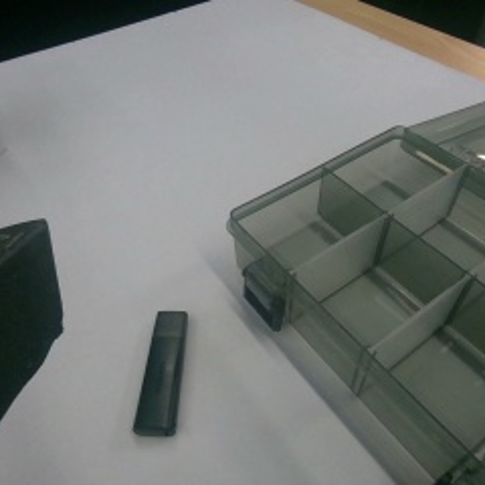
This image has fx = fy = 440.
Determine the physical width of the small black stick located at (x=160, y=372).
1.6 centimetres, roughly.

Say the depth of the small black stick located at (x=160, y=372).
About 20.2 centimetres.

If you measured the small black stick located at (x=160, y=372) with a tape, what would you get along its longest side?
Roughly 5.9 centimetres at its longest.

